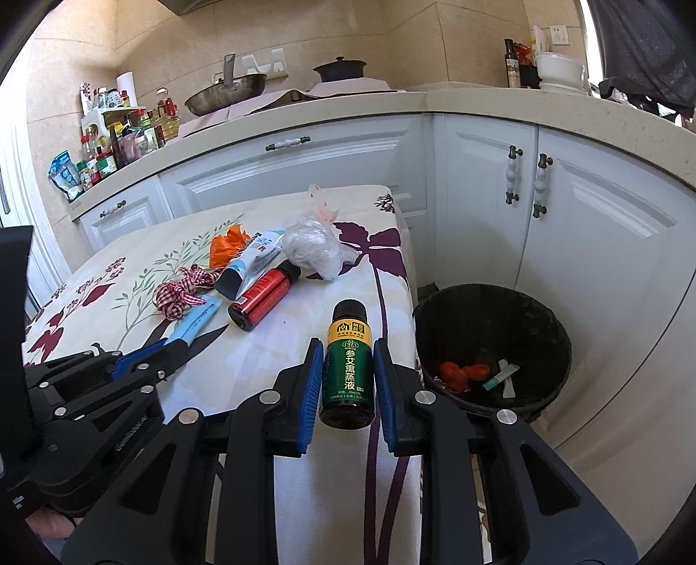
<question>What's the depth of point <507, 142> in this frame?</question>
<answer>That's 0.409 m.</answer>
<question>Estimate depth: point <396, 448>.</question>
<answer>Around 0.064 m.</answer>
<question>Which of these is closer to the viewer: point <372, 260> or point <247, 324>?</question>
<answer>Point <247, 324>, it seems.</answer>
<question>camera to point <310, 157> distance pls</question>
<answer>Maybe 0.663 m.</answer>
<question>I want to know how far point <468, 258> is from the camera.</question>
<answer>Close to 0.705 m.</answer>
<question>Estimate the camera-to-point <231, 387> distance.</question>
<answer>Approximately 0.146 m.</answer>
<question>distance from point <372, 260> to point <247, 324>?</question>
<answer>Just about 0.121 m.</answer>
